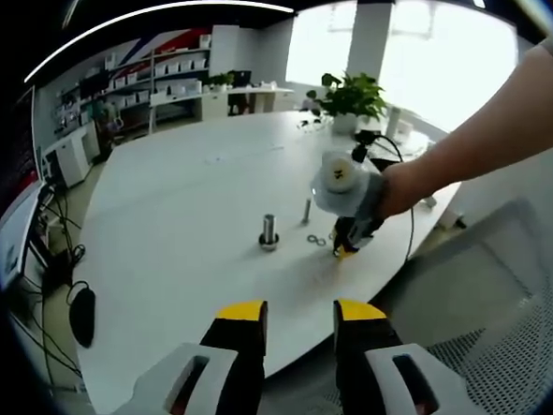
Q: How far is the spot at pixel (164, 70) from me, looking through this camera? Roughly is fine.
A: ~363 cm
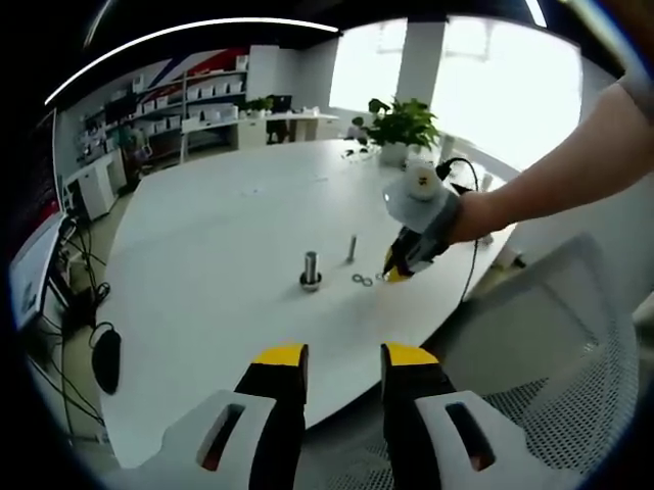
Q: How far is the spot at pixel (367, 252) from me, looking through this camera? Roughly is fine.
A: ~45 cm
